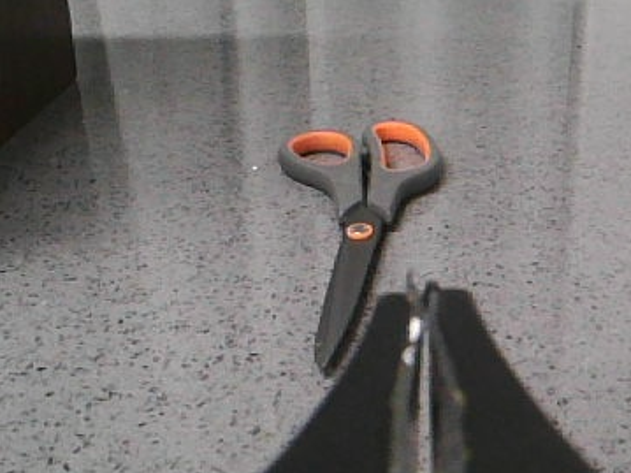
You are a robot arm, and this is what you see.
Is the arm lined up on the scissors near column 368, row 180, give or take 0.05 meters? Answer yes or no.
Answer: no
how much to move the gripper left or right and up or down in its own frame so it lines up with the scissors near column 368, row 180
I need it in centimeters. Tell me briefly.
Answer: Move 2.4 centimeters to the left and 9.8 centimeters down.
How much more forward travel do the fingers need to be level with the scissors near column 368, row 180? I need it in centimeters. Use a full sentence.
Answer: Counting only the direction the gripper points, the scissors near column 368, row 180 is ahead of the jaw tips by 26.9 centimeters.
